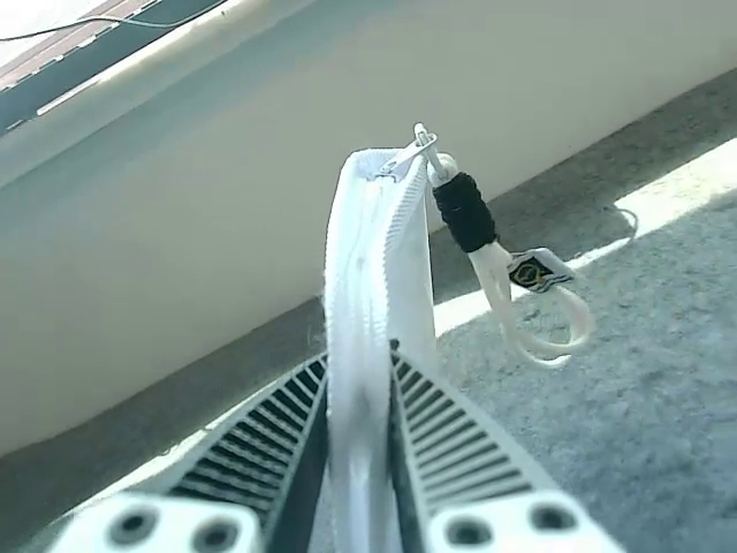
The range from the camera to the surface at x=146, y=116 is 44.3cm.
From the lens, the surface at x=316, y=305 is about 57.9cm away.
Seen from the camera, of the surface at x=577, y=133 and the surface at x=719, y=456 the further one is the surface at x=577, y=133.
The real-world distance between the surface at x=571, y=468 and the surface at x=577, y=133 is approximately 36.1cm.
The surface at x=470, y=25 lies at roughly 46.7cm from the camera.
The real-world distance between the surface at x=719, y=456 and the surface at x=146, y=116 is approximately 46.6cm.
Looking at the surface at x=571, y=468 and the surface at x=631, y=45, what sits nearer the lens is the surface at x=571, y=468.
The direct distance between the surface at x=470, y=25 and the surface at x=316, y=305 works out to 31.7cm.
